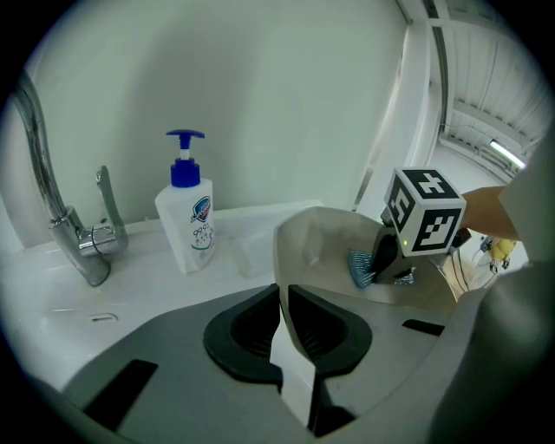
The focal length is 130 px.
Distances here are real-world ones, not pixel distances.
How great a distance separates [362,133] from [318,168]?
31.5cm

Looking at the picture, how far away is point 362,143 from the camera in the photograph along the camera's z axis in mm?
508

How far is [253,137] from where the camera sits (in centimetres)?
29.7

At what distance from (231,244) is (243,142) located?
0.813 feet

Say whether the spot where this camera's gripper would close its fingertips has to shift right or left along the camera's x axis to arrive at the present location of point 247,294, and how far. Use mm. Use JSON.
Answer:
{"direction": "left", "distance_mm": 31}

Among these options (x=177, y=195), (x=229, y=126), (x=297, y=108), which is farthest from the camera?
(x=297, y=108)

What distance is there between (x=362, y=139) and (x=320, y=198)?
353 millimetres

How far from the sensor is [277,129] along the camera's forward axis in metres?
0.32

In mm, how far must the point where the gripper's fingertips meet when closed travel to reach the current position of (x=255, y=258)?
127

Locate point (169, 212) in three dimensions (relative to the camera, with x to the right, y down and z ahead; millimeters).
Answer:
(-106, -8, 105)

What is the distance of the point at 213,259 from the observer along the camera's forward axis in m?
0.19

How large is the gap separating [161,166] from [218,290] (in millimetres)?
289

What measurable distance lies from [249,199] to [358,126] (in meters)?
0.56

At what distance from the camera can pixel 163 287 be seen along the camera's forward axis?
0.14m

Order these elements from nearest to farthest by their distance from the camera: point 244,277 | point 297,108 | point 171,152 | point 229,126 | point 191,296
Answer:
1. point 191,296
2. point 244,277
3. point 171,152
4. point 229,126
5. point 297,108

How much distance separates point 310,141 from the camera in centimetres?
38.3

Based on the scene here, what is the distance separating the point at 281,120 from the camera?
30.5 centimetres

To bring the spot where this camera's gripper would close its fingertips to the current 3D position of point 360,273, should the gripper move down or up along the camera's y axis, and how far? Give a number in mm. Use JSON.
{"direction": "down", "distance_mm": 41}

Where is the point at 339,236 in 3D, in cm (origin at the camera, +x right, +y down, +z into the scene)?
(12.2, 3.0, 25.4)

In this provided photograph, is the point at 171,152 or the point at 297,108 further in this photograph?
the point at 297,108

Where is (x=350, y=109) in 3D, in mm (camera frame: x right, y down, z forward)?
(275, -434, 380)

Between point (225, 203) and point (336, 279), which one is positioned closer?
point (336, 279)

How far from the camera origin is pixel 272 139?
0.32 m

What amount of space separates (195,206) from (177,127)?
0.773ft

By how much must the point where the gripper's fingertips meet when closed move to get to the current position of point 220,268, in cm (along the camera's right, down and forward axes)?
(-9.8, 1.8, 7.5)

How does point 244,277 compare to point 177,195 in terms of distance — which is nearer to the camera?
point 177,195

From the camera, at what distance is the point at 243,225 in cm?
24.9
